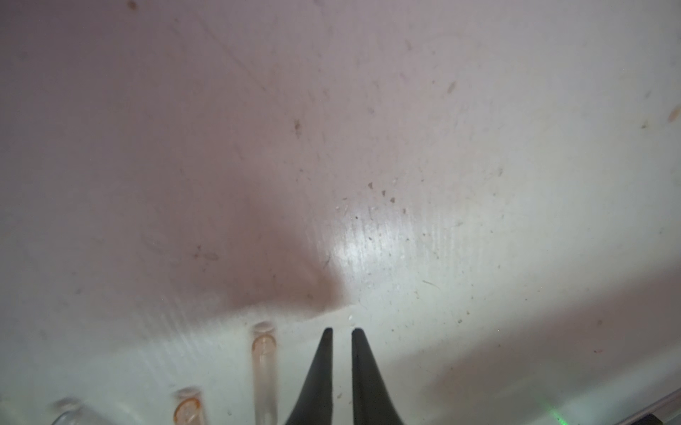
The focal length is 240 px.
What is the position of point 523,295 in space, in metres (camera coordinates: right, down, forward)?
(0.107, 0.045, 0.138)

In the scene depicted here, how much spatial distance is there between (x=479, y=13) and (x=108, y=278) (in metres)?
0.146

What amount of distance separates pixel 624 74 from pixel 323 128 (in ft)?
0.439

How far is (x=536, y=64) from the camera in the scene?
0.292 ft

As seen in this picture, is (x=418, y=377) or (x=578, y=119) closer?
(x=578, y=119)

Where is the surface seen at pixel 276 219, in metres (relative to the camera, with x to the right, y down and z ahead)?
(-0.023, 0.002, 0.085)

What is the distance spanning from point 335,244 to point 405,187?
0.114 ft

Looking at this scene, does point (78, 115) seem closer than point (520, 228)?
Yes

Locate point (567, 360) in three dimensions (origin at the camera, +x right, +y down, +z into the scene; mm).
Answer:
(173, 106, 182)

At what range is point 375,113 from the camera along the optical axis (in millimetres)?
81

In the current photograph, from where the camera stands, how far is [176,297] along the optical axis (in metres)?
0.086

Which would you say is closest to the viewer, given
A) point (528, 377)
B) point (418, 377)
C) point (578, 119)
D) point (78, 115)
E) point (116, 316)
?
point (78, 115)

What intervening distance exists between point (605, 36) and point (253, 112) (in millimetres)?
137

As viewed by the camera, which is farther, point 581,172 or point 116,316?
point 581,172

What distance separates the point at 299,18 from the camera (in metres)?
0.066

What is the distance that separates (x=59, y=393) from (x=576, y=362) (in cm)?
30.7

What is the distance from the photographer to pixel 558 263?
13.6 centimetres

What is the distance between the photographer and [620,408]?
25.0cm

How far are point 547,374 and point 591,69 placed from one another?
0.648ft

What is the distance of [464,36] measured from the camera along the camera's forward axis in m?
0.079

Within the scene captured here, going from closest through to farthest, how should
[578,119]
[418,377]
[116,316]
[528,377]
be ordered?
[116,316], [578,119], [418,377], [528,377]

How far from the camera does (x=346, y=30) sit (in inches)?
2.75

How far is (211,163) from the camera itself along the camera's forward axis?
0.074m
